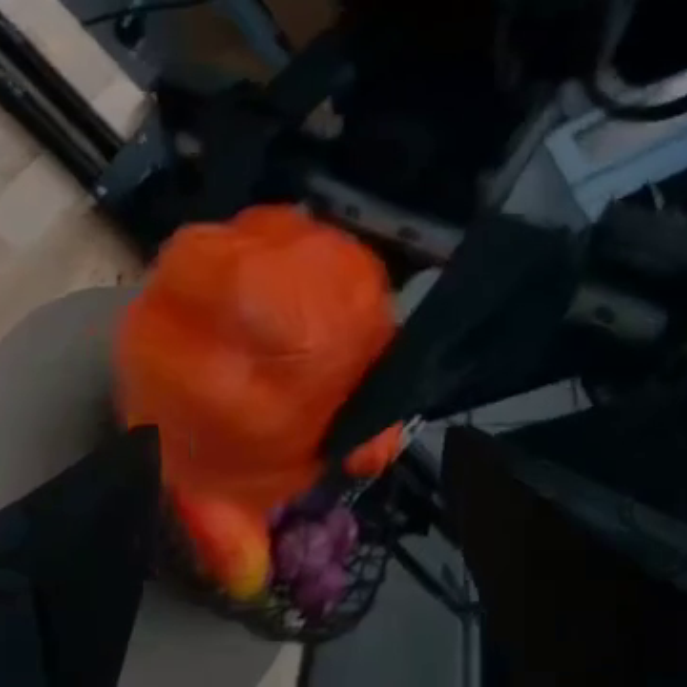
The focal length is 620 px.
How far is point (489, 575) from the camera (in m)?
0.091
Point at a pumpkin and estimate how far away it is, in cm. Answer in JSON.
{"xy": [256, 327], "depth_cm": 13.1}
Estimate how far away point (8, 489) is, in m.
0.442
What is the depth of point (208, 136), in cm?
20.4
